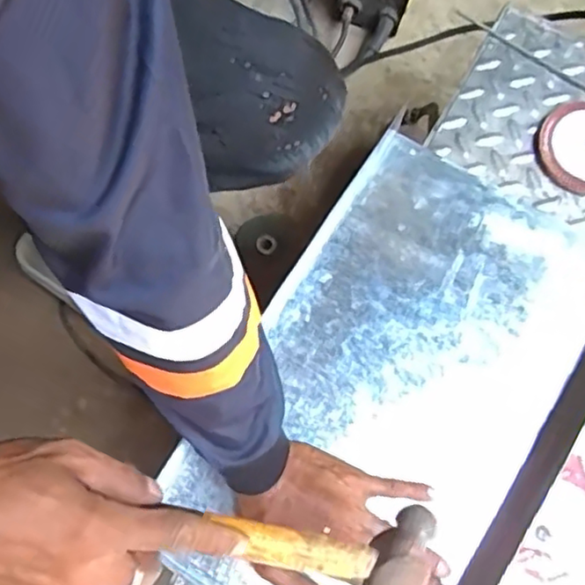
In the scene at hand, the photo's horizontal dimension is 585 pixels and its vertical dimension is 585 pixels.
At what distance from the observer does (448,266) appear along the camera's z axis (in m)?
0.62

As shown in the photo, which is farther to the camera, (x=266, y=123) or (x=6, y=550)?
(x=266, y=123)

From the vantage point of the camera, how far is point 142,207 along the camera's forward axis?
0.28 metres

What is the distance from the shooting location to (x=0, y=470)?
0.967 ft

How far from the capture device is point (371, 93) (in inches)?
40.37

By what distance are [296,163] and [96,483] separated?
0.28 m

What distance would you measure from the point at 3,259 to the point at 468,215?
2.090 feet

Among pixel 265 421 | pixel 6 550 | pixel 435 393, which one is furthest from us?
pixel 435 393

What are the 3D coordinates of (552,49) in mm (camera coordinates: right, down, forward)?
(258, -241, 704)

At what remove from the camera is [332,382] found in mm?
572

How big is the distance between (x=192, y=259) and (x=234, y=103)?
0.19 meters

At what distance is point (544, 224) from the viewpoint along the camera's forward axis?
640 millimetres

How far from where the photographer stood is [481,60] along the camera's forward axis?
68.4cm

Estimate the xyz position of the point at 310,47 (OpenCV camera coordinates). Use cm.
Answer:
(0.9, -16.3, 45.4)

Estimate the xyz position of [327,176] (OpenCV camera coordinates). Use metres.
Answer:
(0.049, -0.175, 1.028)

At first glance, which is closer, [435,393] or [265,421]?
[265,421]

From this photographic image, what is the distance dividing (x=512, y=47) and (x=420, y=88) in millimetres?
358

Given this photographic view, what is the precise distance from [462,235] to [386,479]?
242 mm

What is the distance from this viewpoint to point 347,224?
62.0 centimetres

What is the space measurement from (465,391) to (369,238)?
0.539 feet

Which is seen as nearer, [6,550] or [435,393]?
[6,550]

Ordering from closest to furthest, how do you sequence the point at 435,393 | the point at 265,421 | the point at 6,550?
1. the point at 6,550
2. the point at 265,421
3. the point at 435,393

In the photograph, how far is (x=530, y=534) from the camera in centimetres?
54.2
